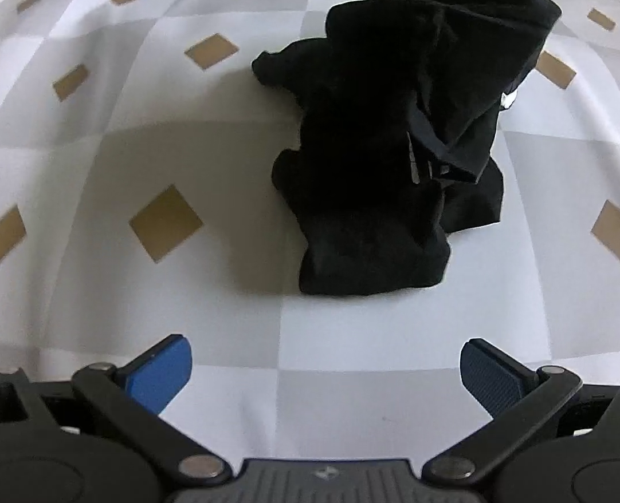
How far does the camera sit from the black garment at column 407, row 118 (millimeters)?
Around 199 millimeters
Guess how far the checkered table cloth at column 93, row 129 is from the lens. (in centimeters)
Around 33.9 centimeters
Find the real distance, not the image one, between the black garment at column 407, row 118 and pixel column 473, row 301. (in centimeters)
Around 12.3 centimeters
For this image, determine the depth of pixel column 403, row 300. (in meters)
Around 0.254 meters
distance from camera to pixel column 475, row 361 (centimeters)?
Around 12.6 centimeters
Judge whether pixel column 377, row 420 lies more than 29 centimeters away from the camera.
No
